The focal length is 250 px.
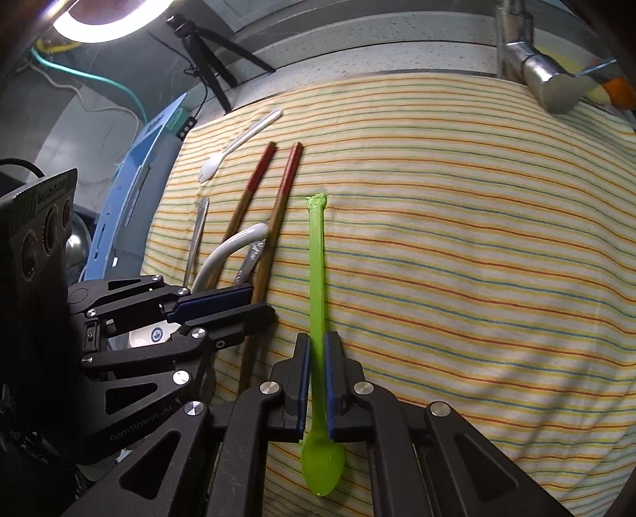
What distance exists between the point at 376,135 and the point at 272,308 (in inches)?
5.04

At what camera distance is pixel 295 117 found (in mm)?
183

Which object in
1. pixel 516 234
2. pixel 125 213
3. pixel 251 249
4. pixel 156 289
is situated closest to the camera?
pixel 516 234

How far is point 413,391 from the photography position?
9.7 cm

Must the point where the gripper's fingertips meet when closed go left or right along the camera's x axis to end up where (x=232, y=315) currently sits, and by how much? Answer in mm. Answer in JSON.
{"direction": "left", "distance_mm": 47}

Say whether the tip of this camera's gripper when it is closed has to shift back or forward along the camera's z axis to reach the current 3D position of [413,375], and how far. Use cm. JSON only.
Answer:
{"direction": "back", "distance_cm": 3.0}

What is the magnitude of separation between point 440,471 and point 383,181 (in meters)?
0.137

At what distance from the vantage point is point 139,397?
0.236 feet

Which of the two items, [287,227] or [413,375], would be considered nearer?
[413,375]

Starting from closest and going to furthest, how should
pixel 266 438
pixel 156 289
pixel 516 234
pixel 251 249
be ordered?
pixel 266 438
pixel 516 234
pixel 156 289
pixel 251 249

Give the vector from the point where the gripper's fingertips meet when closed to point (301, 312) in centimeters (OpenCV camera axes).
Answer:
(-1.1, -1.6, 0.6)

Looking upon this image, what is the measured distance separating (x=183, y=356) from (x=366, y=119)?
0.180 meters

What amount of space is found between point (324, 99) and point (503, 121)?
0.474ft

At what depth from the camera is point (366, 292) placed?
12.0cm

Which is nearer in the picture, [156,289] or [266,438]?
[266,438]

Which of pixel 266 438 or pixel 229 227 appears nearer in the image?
pixel 266 438

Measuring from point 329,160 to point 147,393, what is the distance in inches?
6.53

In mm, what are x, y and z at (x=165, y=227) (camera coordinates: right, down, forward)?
(-173, -55, 233)

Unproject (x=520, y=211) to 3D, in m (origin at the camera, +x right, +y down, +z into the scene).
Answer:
(0.102, -0.033, 0.091)

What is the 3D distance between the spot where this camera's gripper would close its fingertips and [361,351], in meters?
0.025

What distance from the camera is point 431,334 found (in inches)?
3.96

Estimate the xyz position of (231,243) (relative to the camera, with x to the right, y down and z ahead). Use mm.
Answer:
(-56, -21, 148)

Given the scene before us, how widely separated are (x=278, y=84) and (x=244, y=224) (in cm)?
26.8

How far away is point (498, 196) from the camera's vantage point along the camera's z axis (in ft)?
0.322

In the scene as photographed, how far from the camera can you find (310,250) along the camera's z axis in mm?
137

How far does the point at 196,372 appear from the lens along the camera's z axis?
0.089 meters

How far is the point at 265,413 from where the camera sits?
69mm
